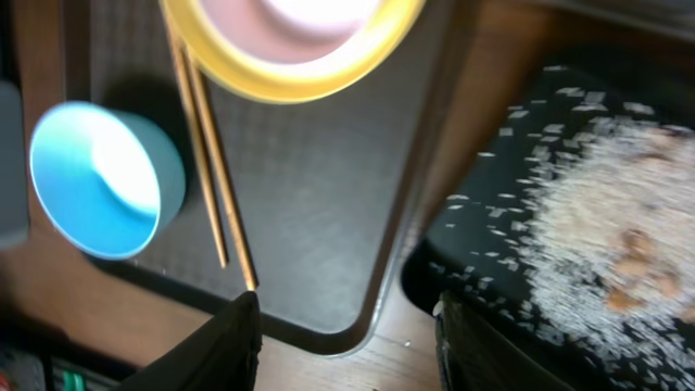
To center the yellow plate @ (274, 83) on the tool axis, the gripper moves 0.051 m left and 0.039 m up.
Relative to the end effector, the dark brown serving tray @ (329, 155) falls on the left.
Only counting the approach direction, the yellow plate is forward of the fingertip plane by 0.186 m.
Ignoring sideways offset, the light blue bowl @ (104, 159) is ahead of the fingertips along the gripper's axis by 0.223 m.
Projected onto the approach axis, the distance from the fingertips to the dark brown serving tray @ (329, 155) comes to 0.180 m.
